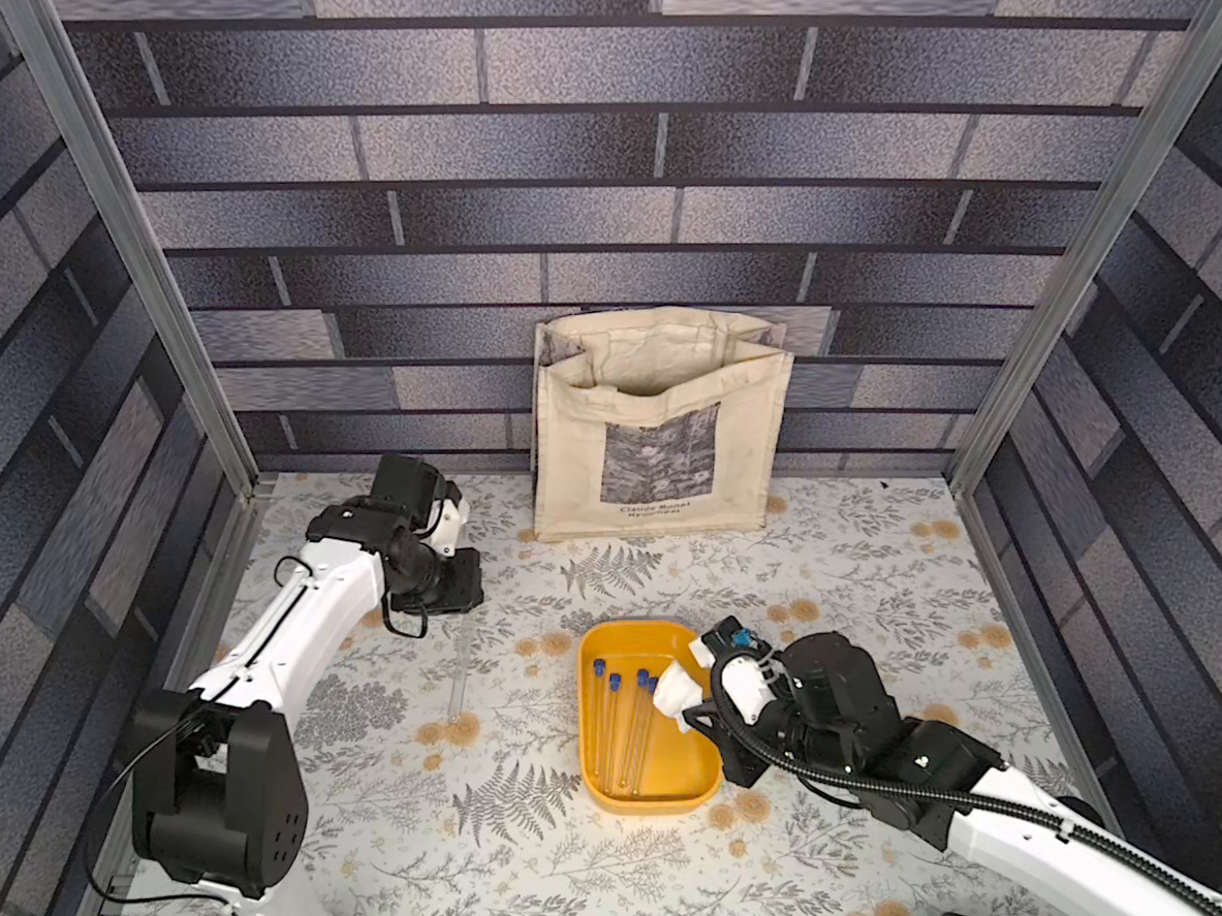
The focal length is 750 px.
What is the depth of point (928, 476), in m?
1.26
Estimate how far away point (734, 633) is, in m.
0.67
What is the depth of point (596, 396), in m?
0.93
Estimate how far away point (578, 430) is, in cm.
100.0
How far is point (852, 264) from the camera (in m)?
1.00
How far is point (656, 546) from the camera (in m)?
1.15
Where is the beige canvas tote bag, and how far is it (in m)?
(645, 420), 0.949 m
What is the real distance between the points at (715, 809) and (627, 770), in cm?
11.2
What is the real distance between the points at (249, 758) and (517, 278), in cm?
74.9
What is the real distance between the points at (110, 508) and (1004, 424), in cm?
126.8
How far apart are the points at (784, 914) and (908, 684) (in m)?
0.36
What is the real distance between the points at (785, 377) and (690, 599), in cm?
33.5
